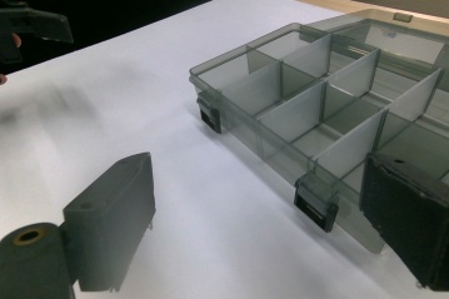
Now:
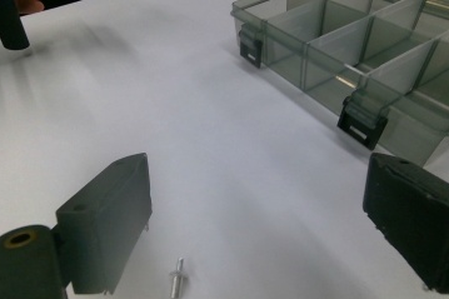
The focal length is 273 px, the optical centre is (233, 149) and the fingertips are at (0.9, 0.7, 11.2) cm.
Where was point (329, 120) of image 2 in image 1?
[287, 194]
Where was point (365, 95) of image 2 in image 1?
[315, 181]
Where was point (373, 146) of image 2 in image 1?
[329, 228]
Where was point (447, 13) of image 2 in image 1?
[400, 69]
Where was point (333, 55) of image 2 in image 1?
[285, 130]
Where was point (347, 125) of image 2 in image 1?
[303, 204]
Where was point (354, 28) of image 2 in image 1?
[307, 95]
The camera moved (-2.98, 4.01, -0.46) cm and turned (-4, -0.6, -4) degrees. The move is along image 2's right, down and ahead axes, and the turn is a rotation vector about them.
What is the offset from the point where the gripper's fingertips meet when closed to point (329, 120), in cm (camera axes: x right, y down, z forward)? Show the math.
Same point in image 1: (287, 194)
Lens distortion: small
Corrected for the turn = (287, 194) rotated by (4, 0.6, 4) degrees = (287, 178)
Shift in y = 178 - 120 = 58 px
Pixels from centre = 178 - 149 = 29 px
Depth = (focal length * move down - pixels from centre * move ahead) / shift = (273 * 4.01 - 29 * (-0.46)) / 58 = (1094.73 - (-13.34)) / 58 = 1108.07 / 58 = 19.1 cm
Right of the camera = (x - centre x) * depth / focal length = (329 - 233) * 19.1 / 273 = 6.7 cm
Down from the camera = (y - centre y) * depth / focal length = (120 - 149) * 19.1 / 273 = -2.0 cm
From the fingertips = (right, down, depth) - fingertips = (6.7, -2.0, 19.1) - (0.9, 0.7, 11.2) = (5.8, -2.7, 7.9) cm
If I closed now, would that point be between the fingertips? no
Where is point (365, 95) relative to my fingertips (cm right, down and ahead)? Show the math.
Same point in image 1: (315, 181)
Lens distortion: small
Corrected for the turn = (315, 181) rotated by (4, 0.6, 4) degrees = (316, 168)
Shift in y = 168 - 95 = 73 px
Pixels from centre = 168 - 149 = 19 px
Depth = (focal length * move down - pixels from centre * move ahead) / shift = (273 * 4.01 - 19 * (-0.46)) / 73 = (1094.73 - (-8.74)) / 73 = 1103.47 / 73 = 15.1 cm
Right of the camera = (x - centre x) * depth / focal length = (365 - 233) * 15.1 / 273 = 7.3 cm
Down from the camera = (y - centre y) * depth / focal length = (95 - 149) * 15.1 / 273 = -3.0 cm
From the fingertips = (right, down, depth) - fingertips = (7.3, -3.0, 15.1) - (0.9, 0.7, 11.2) = (6.4, -3.7, 3.9) cm
If I closed now, would that point be between the fingertips? no
